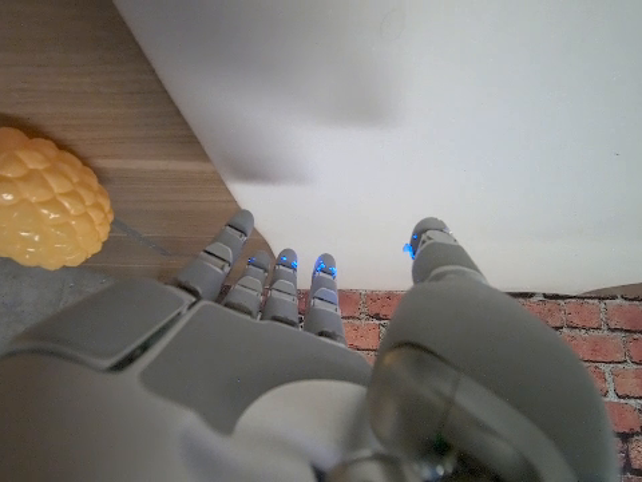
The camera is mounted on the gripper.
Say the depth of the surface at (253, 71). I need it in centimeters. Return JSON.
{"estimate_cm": 15}
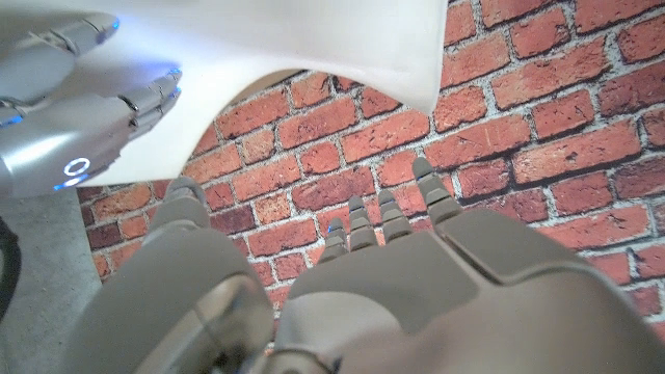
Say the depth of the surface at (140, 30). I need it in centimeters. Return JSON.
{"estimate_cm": 26}
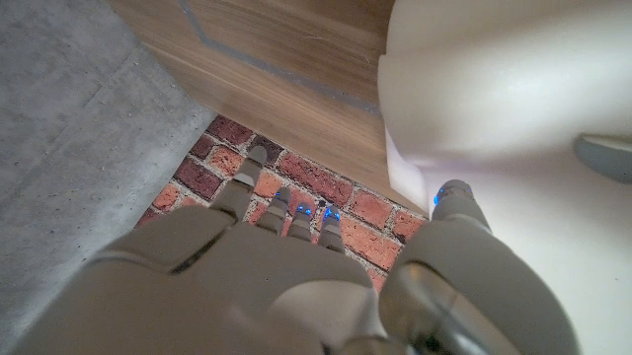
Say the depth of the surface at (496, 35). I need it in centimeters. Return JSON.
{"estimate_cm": 13}
